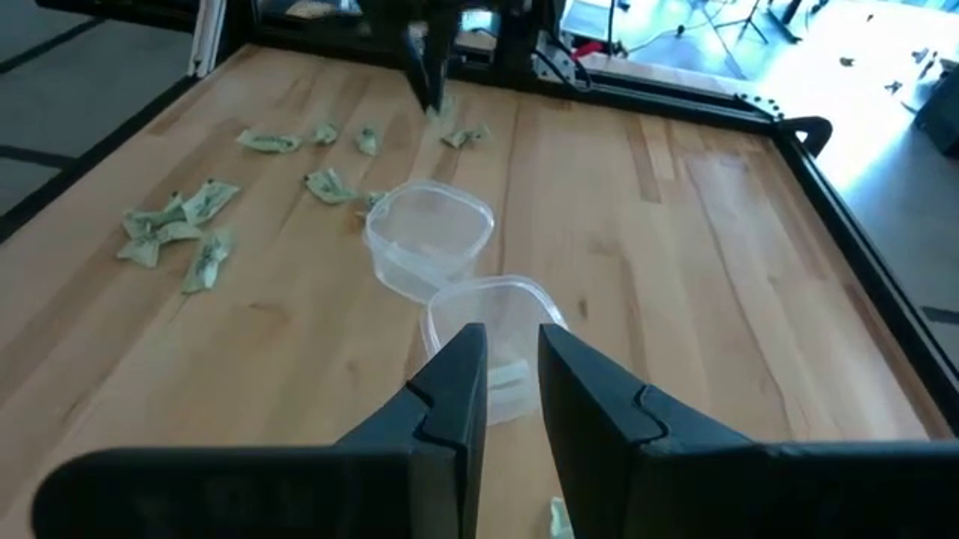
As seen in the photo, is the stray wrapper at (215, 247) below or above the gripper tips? Above.
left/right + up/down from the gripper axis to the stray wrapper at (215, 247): Left by 21.2 cm and down by 6.1 cm.
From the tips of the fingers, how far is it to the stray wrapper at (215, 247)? 34.1 cm.
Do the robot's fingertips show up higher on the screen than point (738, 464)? Yes.
